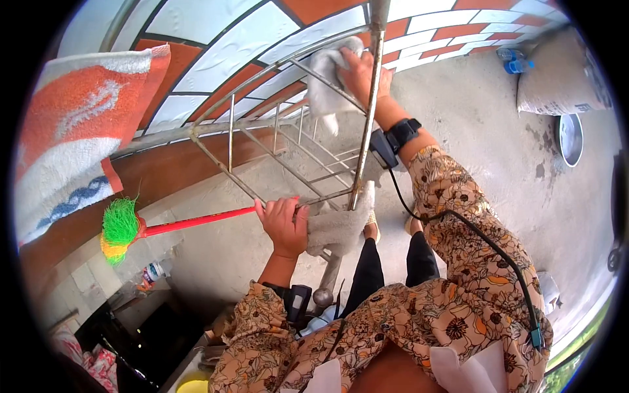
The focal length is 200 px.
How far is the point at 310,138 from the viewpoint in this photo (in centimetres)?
93.2

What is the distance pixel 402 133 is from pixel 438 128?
2.267ft

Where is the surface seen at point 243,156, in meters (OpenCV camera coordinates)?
(-0.301, -0.169, 0.734)

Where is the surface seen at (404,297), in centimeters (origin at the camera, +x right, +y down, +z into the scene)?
(11.4, 13.3, 23.4)

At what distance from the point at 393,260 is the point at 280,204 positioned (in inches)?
37.15

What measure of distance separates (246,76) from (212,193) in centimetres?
122.8

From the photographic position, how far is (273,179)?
3.703ft

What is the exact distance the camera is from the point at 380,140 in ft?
1.036

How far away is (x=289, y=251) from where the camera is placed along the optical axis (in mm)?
345

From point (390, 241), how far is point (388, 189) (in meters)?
0.297

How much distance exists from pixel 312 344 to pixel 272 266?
160 millimetres

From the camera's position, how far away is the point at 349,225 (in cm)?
32.6

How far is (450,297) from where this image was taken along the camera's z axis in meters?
0.160

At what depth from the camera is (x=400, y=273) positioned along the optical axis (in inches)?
43.13

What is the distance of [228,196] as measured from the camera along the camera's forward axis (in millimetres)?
1247

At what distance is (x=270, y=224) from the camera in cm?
34.2

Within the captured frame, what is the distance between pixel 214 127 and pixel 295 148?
2.016 ft

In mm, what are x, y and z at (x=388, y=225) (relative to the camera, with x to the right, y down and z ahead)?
(357, 133, 1019)
